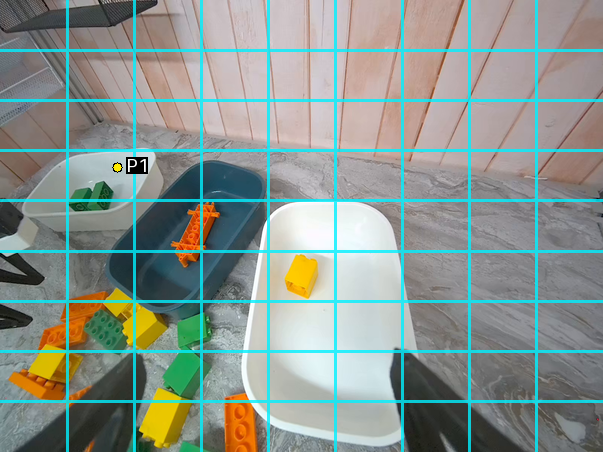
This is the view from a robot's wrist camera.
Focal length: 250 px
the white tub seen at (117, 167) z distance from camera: 56 cm.
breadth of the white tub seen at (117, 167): 25 cm.
